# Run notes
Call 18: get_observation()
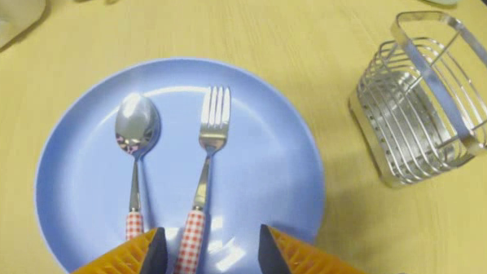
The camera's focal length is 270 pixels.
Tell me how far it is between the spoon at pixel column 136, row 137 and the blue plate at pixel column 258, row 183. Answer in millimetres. Approx. 97 millimetres
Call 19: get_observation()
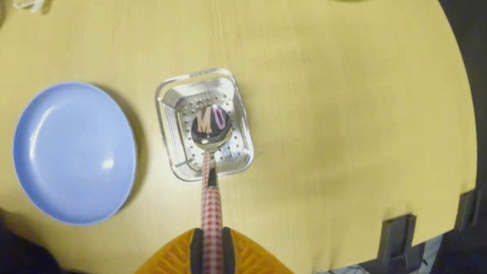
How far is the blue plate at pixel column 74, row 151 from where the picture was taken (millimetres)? Approx. 308 millimetres
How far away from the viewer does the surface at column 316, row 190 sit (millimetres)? Approx. 320 millimetres
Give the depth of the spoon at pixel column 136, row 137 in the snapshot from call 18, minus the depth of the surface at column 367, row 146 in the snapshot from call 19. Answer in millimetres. -140 millimetres
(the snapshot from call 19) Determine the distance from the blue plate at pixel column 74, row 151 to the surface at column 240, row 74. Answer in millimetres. Approx. 251 millimetres
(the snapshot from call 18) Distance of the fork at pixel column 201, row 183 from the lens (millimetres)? Approx. 179 millimetres
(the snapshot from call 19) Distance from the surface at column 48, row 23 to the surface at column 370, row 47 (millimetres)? Approx. 515 millimetres
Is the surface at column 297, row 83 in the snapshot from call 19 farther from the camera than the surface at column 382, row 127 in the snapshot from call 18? Yep
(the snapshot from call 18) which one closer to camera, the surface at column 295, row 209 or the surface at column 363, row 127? The surface at column 295, row 209
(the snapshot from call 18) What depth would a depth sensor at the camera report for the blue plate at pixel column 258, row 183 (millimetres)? Approx. 183 millimetres
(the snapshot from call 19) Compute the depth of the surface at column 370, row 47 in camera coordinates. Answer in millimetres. Approx. 335 millimetres
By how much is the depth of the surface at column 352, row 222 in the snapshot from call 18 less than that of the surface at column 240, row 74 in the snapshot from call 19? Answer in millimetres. 149 millimetres
